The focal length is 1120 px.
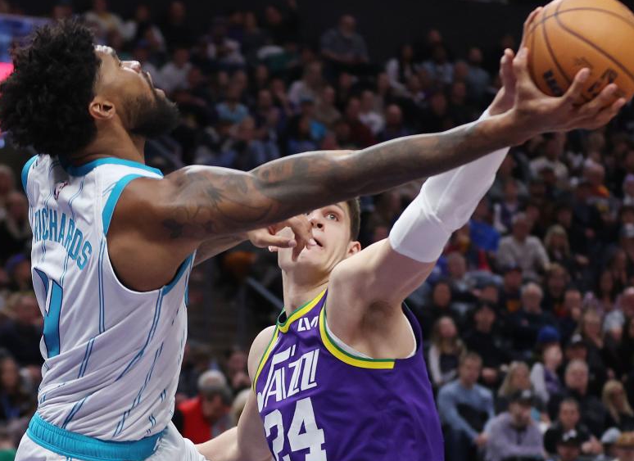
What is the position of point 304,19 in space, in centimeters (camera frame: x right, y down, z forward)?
(-19, -312, 1650)

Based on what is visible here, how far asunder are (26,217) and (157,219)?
7529 millimetres

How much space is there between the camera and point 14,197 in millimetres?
10117

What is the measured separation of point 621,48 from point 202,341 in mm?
8664

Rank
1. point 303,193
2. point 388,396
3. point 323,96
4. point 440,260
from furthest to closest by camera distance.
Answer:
point 323,96
point 440,260
point 388,396
point 303,193

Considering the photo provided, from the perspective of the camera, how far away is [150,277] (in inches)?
123

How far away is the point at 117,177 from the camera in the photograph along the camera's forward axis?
3.15 meters

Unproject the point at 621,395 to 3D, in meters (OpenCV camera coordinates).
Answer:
(2.90, 1.57, 10.75)

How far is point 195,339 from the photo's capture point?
37.2ft

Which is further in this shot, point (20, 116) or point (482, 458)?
point (482, 458)

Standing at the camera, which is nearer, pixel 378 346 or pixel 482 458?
pixel 378 346

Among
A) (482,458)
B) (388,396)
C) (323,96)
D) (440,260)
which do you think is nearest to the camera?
(388,396)

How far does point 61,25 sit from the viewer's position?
3.37 meters

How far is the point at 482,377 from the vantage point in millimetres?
10283

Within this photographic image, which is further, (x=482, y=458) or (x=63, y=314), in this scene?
(x=482, y=458)

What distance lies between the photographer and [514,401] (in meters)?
9.55

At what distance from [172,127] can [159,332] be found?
2.21 ft

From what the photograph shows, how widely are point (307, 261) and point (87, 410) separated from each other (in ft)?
3.86

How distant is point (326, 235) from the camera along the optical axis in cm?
420

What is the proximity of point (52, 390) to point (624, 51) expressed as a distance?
6.13 feet

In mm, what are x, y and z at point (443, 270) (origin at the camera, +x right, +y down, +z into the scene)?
(1351, 428, 11996)

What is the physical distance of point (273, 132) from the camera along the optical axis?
12.9 m

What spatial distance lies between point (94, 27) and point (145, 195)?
0.81 metres
